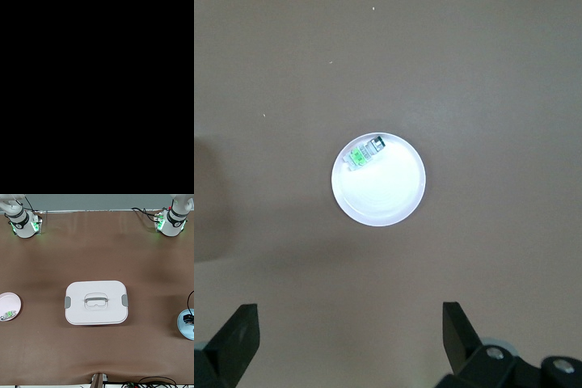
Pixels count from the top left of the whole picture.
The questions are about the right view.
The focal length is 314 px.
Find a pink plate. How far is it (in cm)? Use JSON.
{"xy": [381, 191], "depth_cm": 63.2}
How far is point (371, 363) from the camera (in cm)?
68.4
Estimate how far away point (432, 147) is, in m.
0.620
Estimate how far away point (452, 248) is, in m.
0.645
